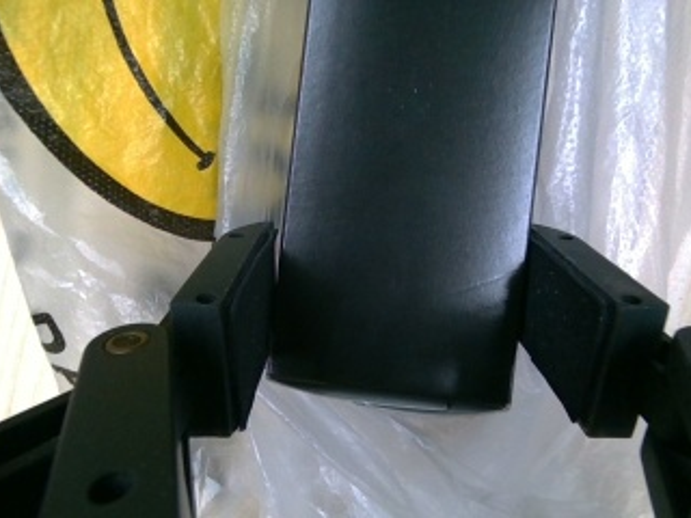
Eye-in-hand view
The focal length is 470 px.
Depth-wise, the spot at pixel (x=357, y=450) or the spot at pixel (x=335, y=158): which comes first?
Answer:
The spot at pixel (x=335, y=158)
Need depth of the spot at pixel (x=52, y=238) from the camera.
Answer:
Approx. 11.5 centimetres
The spot at pixel (x=486, y=251) from the spot at pixel (x=357, y=450), distance?
Answer:
Approx. 8.7 centimetres
